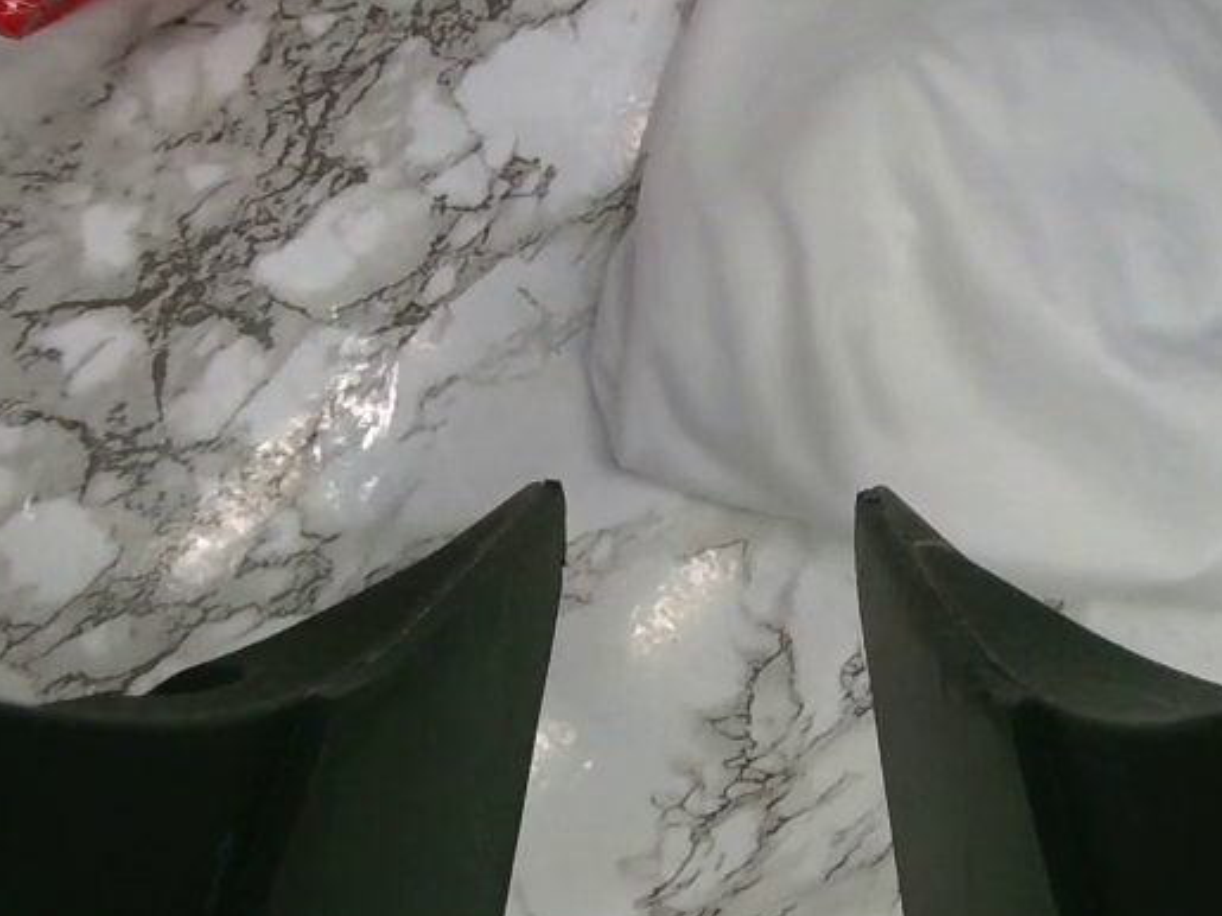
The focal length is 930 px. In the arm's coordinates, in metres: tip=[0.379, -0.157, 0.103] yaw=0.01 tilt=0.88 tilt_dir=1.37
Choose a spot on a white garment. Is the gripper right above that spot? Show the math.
White garment: at (1021, 81)
Where the gripper would land: (642, 461)
Offset right in the image ~ 0.088 m
Offset up in the image ~ 0.089 m
Image right, in the arm's axes = (cos(yaw), sin(yaw)) = (cos(0.01), sin(0.01)) = (1.000, 0.010)
Image up, in the arm's axes = (-sin(yaw), cos(yaw)) = (-0.010, 1.000)
Move = offset right * image right + offset up * image up = 0.088 * (1.000, 0.010) + 0.089 * (-0.010, 1.000) = (0.087, 0.090) m
Goal = tip + move = (0.379, -0.157) + (0.087, 0.090) = (0.466, -0.067) m
Distance to move = sqrt(0.087**2 + 0.090**2) = 0.125 m
Lined up (within 0.02 m)? 0.125 >= 0.02, so no
